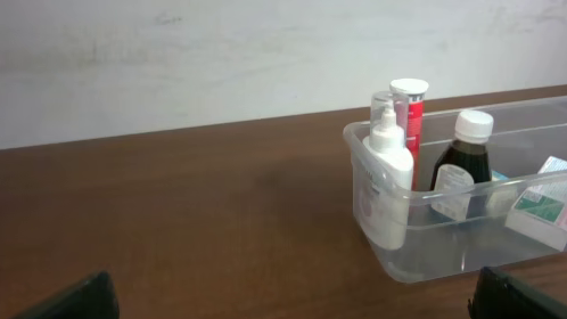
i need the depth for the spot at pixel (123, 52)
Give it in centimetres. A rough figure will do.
56 cm.

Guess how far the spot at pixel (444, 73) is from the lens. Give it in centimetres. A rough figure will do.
66 cm.

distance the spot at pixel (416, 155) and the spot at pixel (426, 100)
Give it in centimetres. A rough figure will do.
37 cm.

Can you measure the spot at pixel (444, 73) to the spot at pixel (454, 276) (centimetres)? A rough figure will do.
46 cm.

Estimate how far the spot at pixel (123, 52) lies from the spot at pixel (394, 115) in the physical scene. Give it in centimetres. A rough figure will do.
43 cm.

